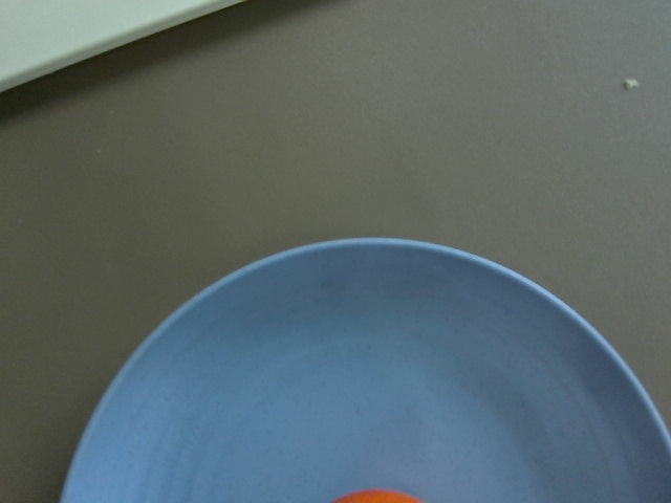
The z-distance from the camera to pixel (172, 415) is 18.2 cm.
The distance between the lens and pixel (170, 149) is 21.8 cm.
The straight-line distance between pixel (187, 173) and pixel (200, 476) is 12.6 cm.
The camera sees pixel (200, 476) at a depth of 18.7 cm.
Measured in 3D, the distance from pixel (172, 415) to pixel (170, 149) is 11.4 cm.
